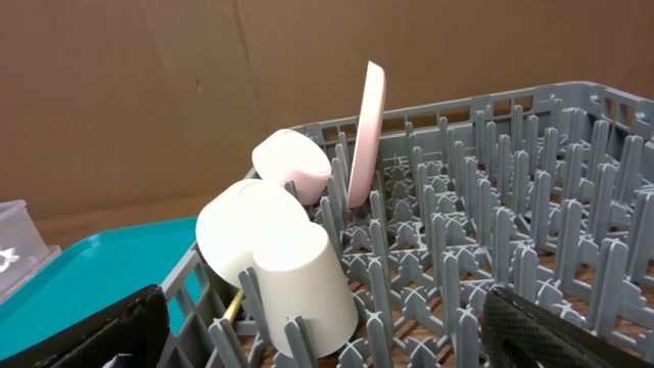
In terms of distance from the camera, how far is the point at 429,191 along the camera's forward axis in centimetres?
39.3

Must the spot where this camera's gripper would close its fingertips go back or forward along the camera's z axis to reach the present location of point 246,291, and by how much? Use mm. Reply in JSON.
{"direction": "forward", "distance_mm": 175}

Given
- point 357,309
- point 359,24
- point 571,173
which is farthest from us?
point 359,24

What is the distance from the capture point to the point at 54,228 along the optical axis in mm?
676

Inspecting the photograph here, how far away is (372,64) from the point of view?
0.389 m

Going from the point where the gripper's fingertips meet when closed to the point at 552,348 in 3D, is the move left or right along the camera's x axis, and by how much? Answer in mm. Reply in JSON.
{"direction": "right", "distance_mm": 47}

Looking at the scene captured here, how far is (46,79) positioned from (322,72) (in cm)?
50.8

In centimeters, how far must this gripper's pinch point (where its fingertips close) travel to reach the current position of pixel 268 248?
15.4

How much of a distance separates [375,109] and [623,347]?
272mm

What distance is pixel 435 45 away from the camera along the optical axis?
53.6cm

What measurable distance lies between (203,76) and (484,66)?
1.570ft

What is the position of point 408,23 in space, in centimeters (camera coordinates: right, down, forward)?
(13.4, -25.4, 52.4)

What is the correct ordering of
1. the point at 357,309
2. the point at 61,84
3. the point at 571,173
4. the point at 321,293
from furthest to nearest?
the point at 61,84 → the point at 571,173 → the point at 357,309 → the point at 321,293

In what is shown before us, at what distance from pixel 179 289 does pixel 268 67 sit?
41.7cm

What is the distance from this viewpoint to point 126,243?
21.36 inches

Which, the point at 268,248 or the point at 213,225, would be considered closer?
the point at 268,248

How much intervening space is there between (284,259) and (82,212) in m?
0.710

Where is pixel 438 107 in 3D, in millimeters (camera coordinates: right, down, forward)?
(188, -122, 541)

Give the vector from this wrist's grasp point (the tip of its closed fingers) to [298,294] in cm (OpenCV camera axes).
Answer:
(-1.7, 4.2, 13.3)

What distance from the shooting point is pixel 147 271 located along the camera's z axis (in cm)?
45.4

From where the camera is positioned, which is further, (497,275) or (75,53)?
(75,53)

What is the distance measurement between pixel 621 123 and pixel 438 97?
0.248 m

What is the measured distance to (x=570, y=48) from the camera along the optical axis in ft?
1.719

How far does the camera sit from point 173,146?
64.5 centimetres

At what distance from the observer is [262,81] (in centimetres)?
57.9

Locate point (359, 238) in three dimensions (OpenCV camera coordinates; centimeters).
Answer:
(4.2, 6.7, 39.8)
